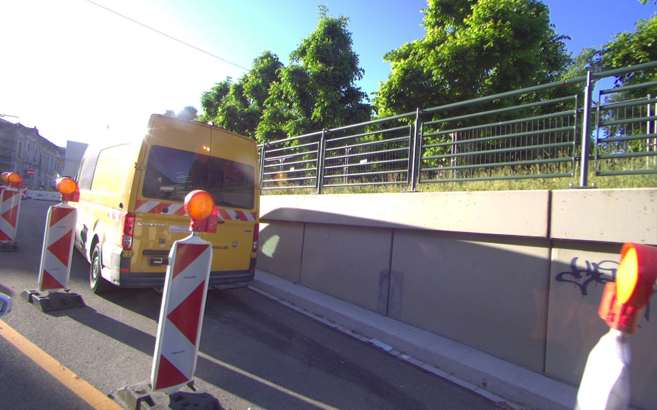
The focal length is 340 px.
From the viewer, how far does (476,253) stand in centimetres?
413

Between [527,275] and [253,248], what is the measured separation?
3728 millimetres

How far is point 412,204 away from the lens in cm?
467

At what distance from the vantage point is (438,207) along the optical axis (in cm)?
438

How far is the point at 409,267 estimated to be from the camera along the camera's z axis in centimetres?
474

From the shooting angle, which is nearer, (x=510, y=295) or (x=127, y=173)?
(x=510, y=295)

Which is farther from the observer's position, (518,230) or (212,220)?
(518,230)

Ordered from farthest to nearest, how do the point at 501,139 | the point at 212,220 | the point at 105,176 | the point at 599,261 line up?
the point at 105,176
the point at 501,139
the point at 599,261
the point at 212,220

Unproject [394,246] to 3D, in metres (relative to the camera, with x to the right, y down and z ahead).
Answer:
(0.95, 0.45, 4.95)

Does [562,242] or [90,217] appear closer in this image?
[562,242]

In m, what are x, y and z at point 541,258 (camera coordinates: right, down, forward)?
(2.28, 0.46, 3.64)

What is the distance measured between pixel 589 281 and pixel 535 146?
4.77 ft

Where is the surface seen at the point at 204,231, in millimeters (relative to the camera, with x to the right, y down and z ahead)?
(-910, 122, 2443)

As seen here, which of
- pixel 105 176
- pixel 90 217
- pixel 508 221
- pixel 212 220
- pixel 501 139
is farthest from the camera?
pixel 90 217

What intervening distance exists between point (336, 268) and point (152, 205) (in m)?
2.95

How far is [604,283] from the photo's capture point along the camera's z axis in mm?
3259

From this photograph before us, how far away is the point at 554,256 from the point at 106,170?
6015 mm

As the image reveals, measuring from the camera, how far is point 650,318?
3020 mm

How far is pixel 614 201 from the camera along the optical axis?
318 centimetres

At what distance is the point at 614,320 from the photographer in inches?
125

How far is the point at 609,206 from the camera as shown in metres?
3.19

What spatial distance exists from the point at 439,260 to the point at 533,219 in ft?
4.00

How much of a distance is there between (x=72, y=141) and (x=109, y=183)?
58.0 metres
